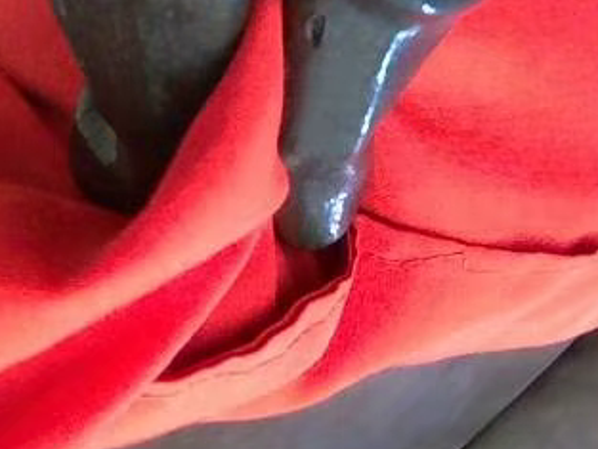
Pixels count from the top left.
(1) Compute the depth of the surface at (404, 320) in camera coordinates. Report lengths in cm. Reply in plain English.
Solution: That's 11.3 cm.
(2) How far away from the viewer does the surface at (518, 33) sit (cm)? Reply in plain English.
Solution: Its depth is about 10.0 cm.
(3) Need the farther of the surface at (583, 425) and the surface at (222, 253) from the camera. Reply in plain English.
Solution: The surface at (583, 425) is the farther one.
(4) How far away does the surface at (597, 218) sit from the point where this was shot (cm)? Reply in plain English.
Solution: I'd say 11.7 cm.
(5) what depth is the surface at (551, 77) at
Report lengths in cm. Reply in plain English.
Solution: That's 10.5 cm.
(6) In this picture, how far from the camera is the surface at (491, 220) (cm)? Reply in plain English.
Solution: Roughly 11.1 cm.
(7) How far apart, point to point, are the surface at (551, 77) and the surface at (404, 320) (cm)? Reply in plain English.
Solution: About 3.9 cm.
